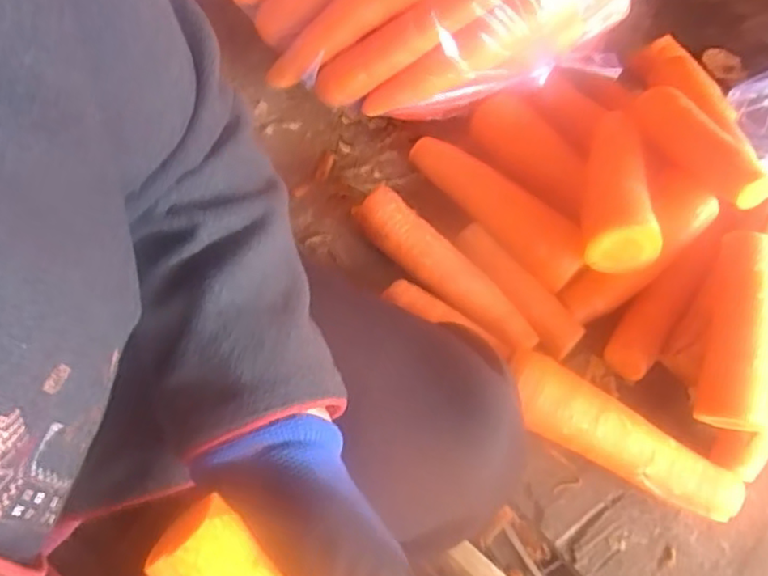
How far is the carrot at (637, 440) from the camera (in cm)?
47.8
